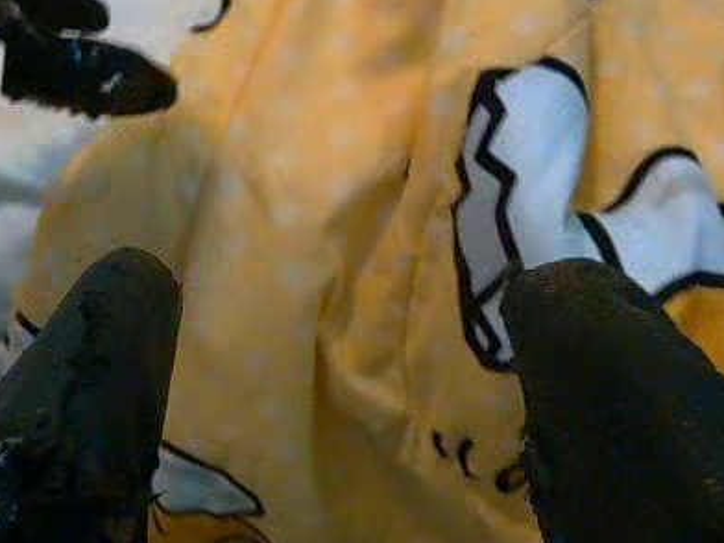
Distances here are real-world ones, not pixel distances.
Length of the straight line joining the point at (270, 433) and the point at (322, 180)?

~4.8 inches

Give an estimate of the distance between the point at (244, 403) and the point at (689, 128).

~9.0 inches

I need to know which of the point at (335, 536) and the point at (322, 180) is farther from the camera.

the point at (335, 536)

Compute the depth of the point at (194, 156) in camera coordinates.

~13.4 inches

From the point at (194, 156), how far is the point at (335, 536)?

~8.3 inches

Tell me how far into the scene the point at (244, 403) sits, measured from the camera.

~13.6 inches

